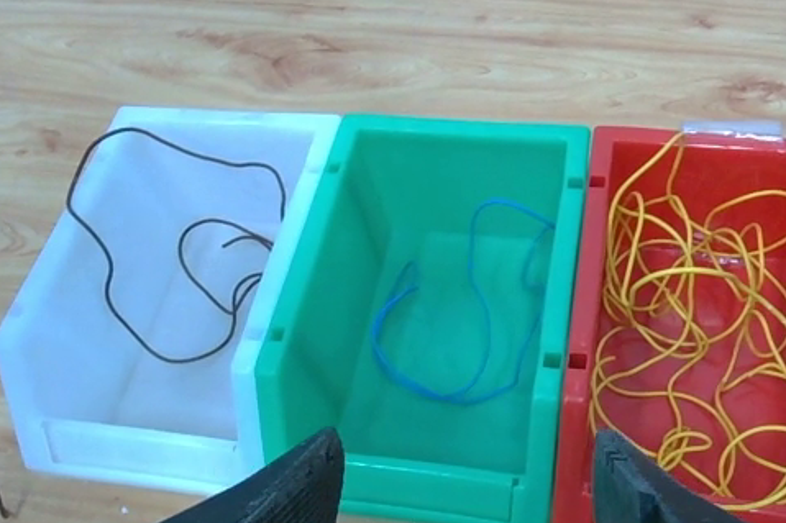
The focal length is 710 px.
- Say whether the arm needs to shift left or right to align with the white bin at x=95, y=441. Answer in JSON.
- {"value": "left"}
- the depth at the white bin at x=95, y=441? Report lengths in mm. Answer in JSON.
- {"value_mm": 311}
